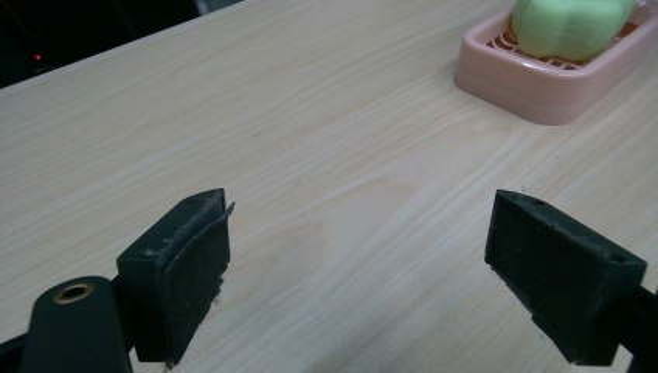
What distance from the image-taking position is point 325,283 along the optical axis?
159 mm

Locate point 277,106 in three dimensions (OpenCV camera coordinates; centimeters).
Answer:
(-4.0, -6.1, 25.5)

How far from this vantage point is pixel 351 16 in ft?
1.118

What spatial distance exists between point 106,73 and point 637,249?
421 millimetres

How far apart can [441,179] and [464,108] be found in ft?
0.222

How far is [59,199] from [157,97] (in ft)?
0.369

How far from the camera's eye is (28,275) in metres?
0.184

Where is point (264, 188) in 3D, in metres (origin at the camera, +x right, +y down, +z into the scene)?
(-0.039, 0.001, 0.203)

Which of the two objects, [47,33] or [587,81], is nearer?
[587,81]

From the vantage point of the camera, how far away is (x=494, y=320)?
0.139 m

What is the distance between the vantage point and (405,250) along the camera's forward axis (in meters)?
0.165

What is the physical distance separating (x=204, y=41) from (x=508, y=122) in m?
0.297

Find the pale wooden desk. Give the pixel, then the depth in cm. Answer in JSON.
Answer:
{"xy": [295, 156], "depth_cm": 21.8}

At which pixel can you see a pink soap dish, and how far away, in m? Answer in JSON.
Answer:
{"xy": [543, 73], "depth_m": 0.191}

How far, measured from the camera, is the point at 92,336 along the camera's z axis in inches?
2.06

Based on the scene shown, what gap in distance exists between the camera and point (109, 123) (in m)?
0.269

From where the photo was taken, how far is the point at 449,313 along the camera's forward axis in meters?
0.143

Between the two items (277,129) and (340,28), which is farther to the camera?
(340,28)

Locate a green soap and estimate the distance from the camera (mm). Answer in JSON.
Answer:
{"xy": [570, 27], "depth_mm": 202}

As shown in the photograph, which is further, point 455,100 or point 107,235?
point 455,100
